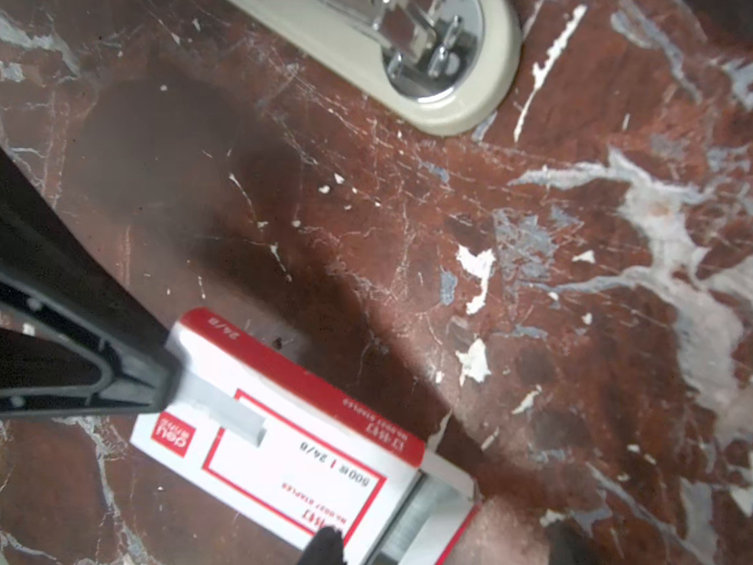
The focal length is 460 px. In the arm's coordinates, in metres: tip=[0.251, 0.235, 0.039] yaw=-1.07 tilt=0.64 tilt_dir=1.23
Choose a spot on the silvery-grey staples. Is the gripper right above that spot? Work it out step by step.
Silvery-grey staples: pixel (413, 513)
Where the gripper would land: (472, 505)
Gap right in the image ≈ -0.013 m
Gap up in the image ≈ -0.002 m
Image right, in the arm's axes = (cos(yaw), sin(yaw)) = (cos(-1.07), sin(-1.07)) = (0.480, -0.877)
Image up, in the arm's axes = (-sin(yaw), cos(yaw)) = (0.877, 0.480)
Move = gap right × image right + gap up × image up = -0.013 × (0.480, -0.877) + (-0.002) × (0.877, 0.480) = (-0.008, 0.010) m
Goal = tip + move = (0.251, 0.235) + (-0.008, 0.010) = (0.243, 0.245) m
Distance to move = √((-0.008)² + 0.010²) = 0.013 m
Lined up (within 0.02 m)? 0.013 < 0.02, so yes
